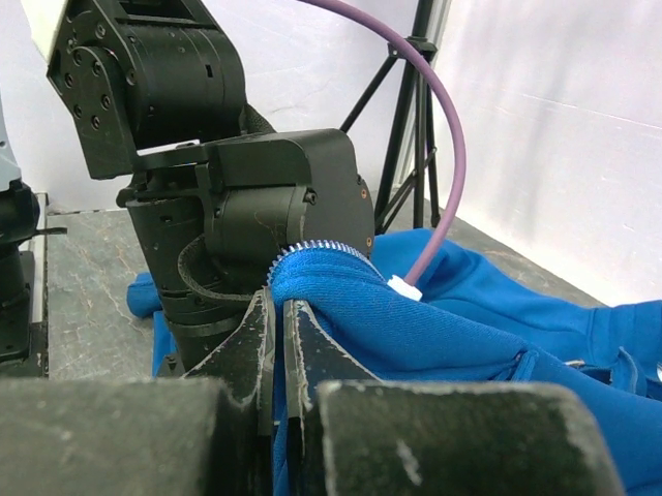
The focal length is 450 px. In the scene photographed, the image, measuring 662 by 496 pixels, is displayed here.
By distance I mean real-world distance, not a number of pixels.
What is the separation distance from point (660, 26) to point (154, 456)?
77.5cm

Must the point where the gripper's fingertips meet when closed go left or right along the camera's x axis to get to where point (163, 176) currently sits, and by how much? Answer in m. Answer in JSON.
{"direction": "left", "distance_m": 0.062}

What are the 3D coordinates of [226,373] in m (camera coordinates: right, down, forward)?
(-0.019, 0.023, 0.079)

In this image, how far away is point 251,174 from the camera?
17.6cm

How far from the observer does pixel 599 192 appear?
0.688 m

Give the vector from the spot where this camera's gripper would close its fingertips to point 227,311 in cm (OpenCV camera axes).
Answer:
(-3.5, 1.4, 7.1)

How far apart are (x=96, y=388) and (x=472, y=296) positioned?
22.24 inches

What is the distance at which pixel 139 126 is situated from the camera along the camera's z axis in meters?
0.182

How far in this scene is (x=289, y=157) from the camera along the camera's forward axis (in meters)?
0.164

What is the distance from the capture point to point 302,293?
0.129 metres

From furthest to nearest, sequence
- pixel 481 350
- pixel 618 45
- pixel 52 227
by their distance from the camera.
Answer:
pixel 618 45 → pixel 52 227 → pixel 481 350

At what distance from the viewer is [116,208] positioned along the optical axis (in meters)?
0.755

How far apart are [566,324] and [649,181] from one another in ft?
0.773

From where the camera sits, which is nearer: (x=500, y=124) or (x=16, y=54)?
(x=16, y=54)

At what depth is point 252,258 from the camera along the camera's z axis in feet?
0.580

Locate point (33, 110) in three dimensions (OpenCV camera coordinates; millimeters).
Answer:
(-450, -210, 633)

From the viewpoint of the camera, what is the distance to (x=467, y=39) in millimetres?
862

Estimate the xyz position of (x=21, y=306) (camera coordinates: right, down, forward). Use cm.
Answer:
(-32.6, 6.2, 43.8)

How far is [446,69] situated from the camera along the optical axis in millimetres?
912

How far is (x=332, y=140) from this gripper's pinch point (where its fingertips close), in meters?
0.065

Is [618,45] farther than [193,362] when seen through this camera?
Yes

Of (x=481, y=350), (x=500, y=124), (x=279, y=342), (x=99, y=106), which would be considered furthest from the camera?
(x=500, y=124)

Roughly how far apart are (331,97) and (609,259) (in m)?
0.534

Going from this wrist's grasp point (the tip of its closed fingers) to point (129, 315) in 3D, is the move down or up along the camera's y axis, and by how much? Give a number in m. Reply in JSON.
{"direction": "down", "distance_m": 0.058}

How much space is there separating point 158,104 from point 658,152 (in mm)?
664

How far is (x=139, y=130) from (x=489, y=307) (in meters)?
0.483

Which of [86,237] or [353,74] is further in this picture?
[353,74]
